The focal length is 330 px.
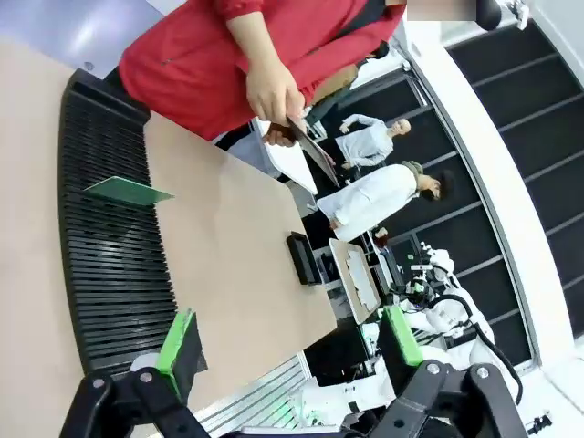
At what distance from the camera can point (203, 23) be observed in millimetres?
636

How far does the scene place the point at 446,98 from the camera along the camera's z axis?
438.4cm

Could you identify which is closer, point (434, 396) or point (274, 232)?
point (434, 396)

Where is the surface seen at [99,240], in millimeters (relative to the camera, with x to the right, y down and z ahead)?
(-252, 22, 382)

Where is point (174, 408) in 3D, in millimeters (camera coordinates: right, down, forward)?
(-34, 54, 82)

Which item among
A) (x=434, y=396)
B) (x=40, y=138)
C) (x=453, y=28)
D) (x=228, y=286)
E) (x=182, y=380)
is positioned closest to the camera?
(x=434, y=396)

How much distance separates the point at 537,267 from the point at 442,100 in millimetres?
2823

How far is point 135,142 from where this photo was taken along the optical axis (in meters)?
0.524

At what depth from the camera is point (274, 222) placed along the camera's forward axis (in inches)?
41.27

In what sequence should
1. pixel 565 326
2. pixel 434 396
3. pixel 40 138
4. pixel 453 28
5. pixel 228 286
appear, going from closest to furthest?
pixel 434 396 < pixel 40 138 < pixel 228 286 < pixel 565 326 < pixel 453 28

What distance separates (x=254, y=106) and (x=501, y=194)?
450.8 cm

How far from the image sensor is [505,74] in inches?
158.31

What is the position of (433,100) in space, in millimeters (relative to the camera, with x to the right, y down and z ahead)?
(2196, -1903, 4554)

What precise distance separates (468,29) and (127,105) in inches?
212.16

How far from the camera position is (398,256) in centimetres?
479.1

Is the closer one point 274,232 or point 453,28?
point 274,232

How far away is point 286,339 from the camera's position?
31.57 inches

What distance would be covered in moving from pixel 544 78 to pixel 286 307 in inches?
218.96

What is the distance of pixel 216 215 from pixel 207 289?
19.7cm

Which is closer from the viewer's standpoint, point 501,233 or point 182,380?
point 182,380

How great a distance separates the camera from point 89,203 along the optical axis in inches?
15.28

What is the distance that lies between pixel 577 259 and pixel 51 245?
5562mm

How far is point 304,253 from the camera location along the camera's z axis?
1.160 meters
